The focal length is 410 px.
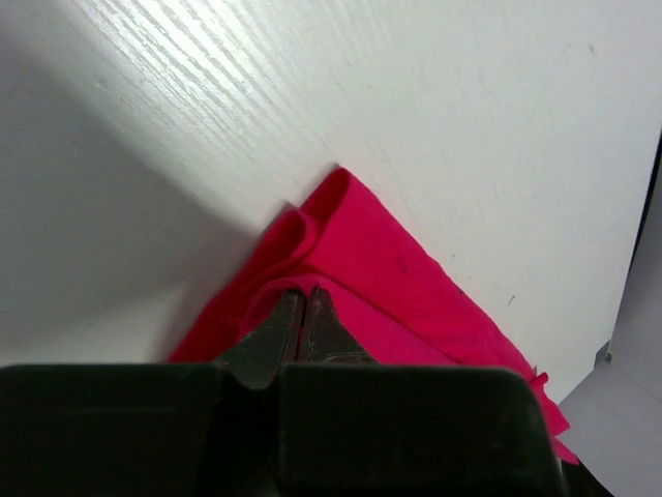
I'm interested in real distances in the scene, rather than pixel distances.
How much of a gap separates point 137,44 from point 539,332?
46.1 centimetres

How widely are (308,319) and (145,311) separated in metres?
0.075

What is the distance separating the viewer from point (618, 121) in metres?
0.268

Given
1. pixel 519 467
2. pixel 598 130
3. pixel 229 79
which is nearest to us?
pixel 519 467

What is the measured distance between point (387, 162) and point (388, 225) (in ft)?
0.091

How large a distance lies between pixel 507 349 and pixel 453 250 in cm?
17.0

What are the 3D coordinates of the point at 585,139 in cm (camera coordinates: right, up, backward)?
(16.8, 7.2, -25.7)

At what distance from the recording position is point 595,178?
0.976 feet

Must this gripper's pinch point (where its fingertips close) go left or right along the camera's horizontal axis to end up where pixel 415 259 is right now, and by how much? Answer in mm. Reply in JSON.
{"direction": "right", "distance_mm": 52}

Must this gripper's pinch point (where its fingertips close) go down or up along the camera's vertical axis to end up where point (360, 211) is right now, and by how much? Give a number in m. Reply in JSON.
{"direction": "up", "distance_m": 0.033}

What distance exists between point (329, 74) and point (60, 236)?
0.099 metres

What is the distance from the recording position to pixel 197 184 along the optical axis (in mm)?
134

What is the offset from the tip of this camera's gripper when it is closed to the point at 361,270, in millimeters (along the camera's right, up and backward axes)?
(23, 8, -40)

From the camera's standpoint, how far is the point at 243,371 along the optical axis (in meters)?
0.075

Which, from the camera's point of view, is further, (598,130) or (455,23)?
(598,130)

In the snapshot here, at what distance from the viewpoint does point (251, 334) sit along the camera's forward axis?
0.098m

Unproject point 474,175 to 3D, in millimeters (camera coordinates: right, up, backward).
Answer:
(80, 41, -213)

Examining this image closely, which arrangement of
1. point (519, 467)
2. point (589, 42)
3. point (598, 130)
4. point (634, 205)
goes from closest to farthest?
point (519, 467), point (589, 42), point (598, 130), point (634, 205)

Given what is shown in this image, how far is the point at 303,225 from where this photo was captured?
0.157 metres

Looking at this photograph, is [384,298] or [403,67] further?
[384,298]

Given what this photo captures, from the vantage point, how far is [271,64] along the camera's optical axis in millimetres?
125

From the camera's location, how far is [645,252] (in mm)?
516

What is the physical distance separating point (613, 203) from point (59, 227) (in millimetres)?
400

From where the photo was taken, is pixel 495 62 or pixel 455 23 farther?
pixel 495 62

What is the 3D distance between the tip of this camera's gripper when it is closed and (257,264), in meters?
0.027

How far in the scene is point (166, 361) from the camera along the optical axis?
170 mm

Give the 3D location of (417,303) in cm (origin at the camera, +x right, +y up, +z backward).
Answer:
(5.4, -3.0, -23.3)
